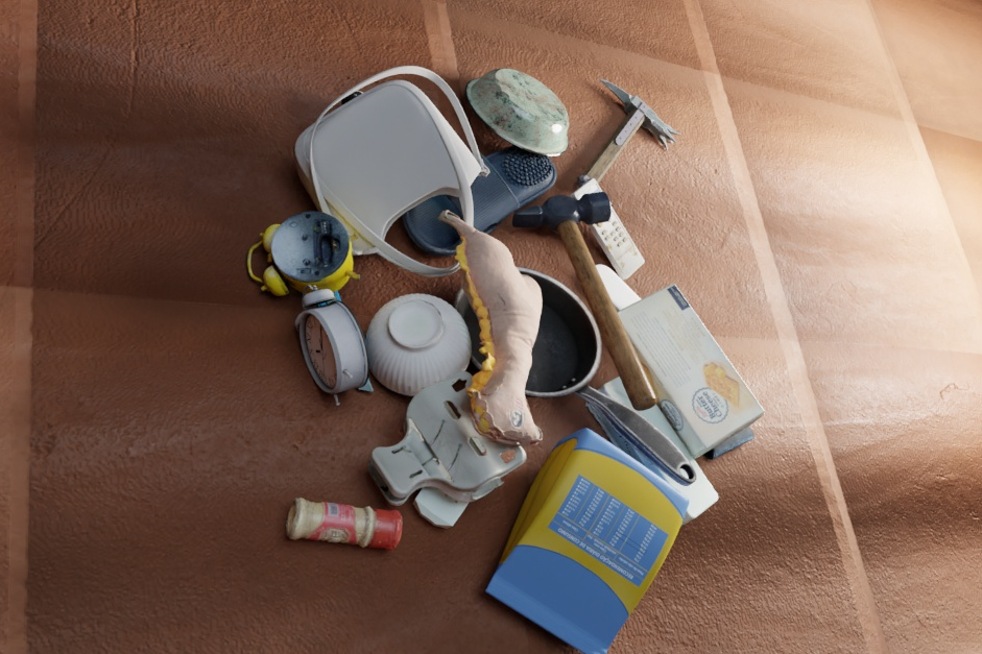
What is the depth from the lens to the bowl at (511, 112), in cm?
128.2
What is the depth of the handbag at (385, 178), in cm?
109.9
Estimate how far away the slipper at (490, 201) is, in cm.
120.1
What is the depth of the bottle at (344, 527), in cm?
95.0
